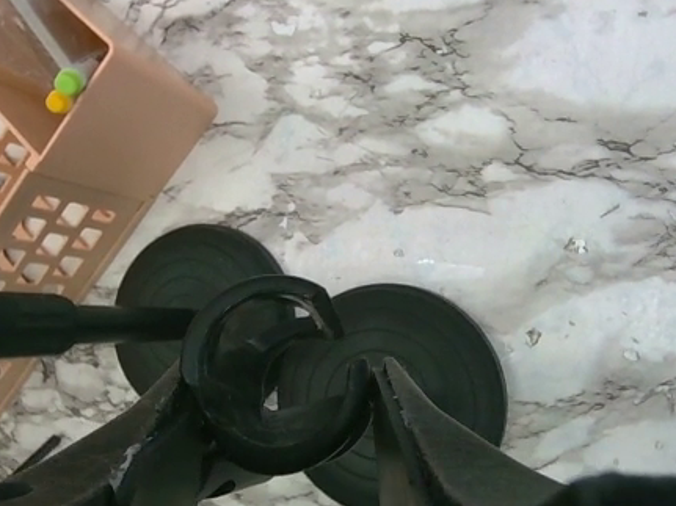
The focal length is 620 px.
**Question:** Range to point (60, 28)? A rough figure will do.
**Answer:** Depth: 11 in.

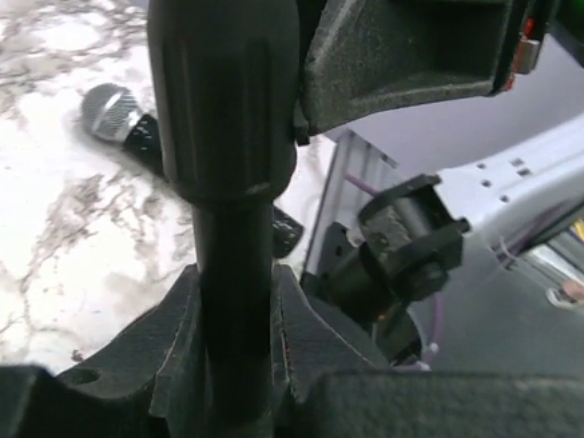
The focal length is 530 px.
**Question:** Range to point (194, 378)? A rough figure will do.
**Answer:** Depth: 3 in.

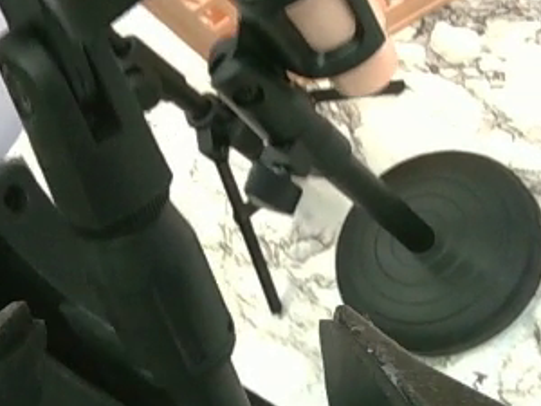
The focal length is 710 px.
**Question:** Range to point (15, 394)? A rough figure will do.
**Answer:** Depth: 5 in.

